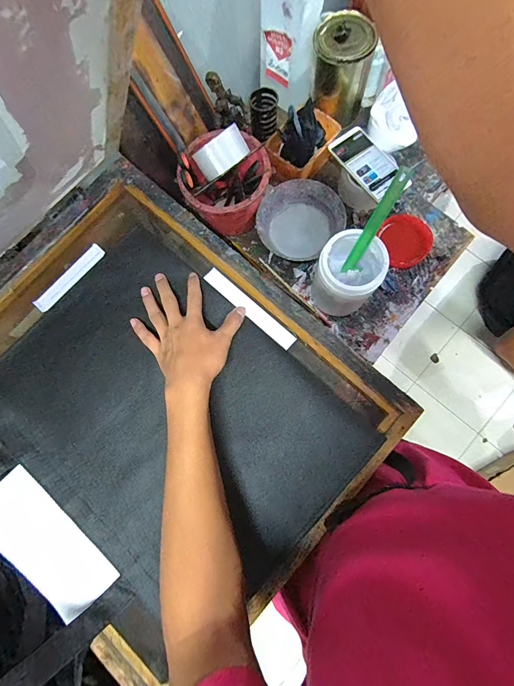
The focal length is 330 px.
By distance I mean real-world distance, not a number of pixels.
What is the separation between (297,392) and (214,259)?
0.750 feet

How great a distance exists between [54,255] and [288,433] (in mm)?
452

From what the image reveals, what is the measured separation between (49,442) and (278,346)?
1.095 feet

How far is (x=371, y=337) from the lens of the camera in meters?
0.604

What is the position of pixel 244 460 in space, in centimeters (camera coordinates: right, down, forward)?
(-1.7, 15.1, 42.2)

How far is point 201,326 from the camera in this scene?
42.6cm

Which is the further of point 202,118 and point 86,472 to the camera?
point 202,118

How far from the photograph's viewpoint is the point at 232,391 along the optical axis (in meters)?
0.439

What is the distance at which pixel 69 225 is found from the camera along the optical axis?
1.701 feet

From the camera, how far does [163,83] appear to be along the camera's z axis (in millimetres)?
546

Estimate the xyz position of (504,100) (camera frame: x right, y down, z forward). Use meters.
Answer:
(0.086, -0.084, 0.114)

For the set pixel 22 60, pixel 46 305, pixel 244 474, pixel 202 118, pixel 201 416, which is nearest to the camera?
pixel 22 60

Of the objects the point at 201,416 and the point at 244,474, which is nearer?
the point at 201,416

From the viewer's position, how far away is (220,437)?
0.429 metres

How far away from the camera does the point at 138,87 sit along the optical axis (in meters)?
0.536

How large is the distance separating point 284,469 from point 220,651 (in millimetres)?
193

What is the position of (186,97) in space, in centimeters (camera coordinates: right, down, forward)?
(-12.4, -43.3, 57.8)

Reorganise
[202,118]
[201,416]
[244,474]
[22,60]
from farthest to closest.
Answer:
[202,118] → [244,474] → [201,416] → [22,60]

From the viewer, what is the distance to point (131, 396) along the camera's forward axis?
0.451 metres

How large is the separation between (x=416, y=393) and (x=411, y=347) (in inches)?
7.54

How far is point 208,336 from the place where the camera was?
0.415 m

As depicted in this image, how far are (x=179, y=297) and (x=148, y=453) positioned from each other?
0.217 meters
